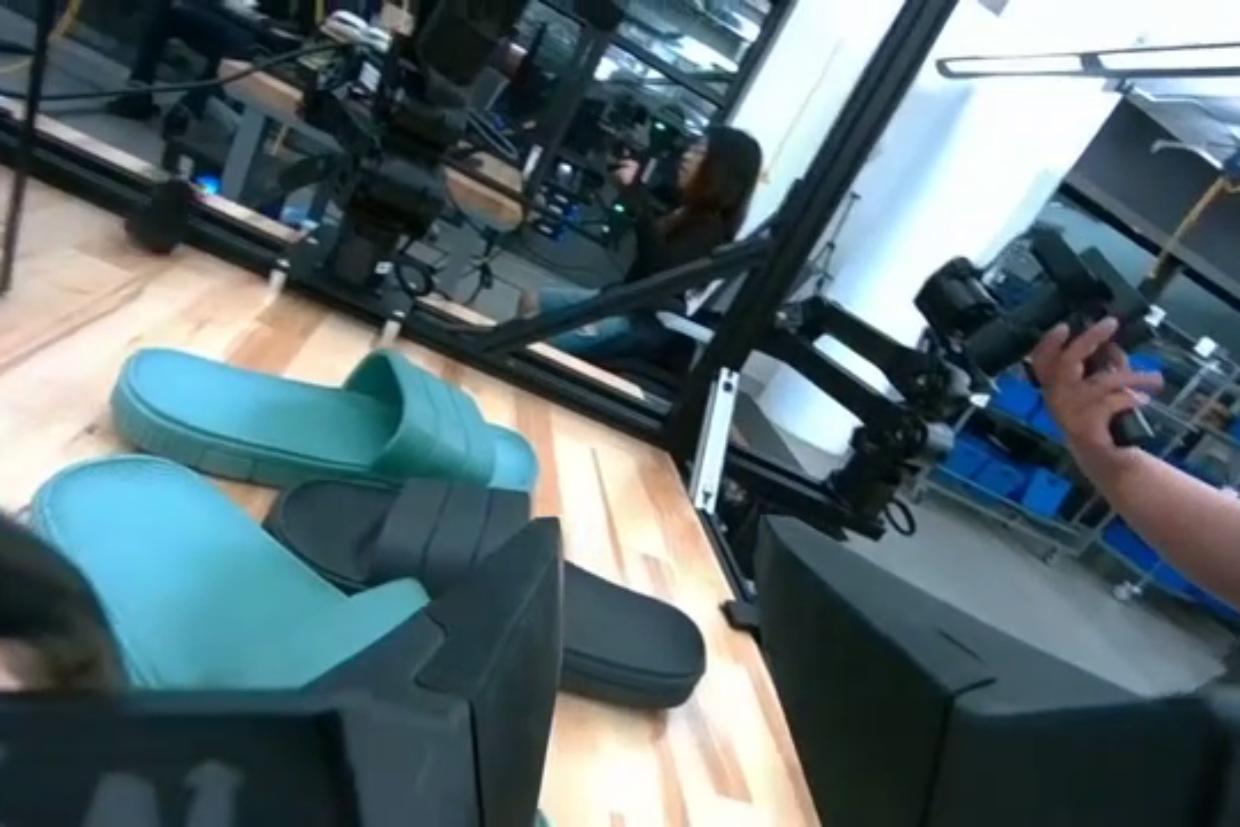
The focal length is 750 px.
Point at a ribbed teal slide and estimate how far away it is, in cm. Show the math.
Position in the image: (262, 428)
Opposite edges: (113, 415), (480, 419)
Size in pixels = √((480 - 113)² + (419 - 415)²) = 367 px
True size ≈ 20.3 cm
Depth = focal length × true size / size in pixels = 750 × 20.3 / 367 = 41.5 cm
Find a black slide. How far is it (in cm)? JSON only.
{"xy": [375, 536], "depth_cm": 37.8}
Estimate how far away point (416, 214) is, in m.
0.67
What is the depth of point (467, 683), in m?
0.06
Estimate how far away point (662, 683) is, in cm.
39.0
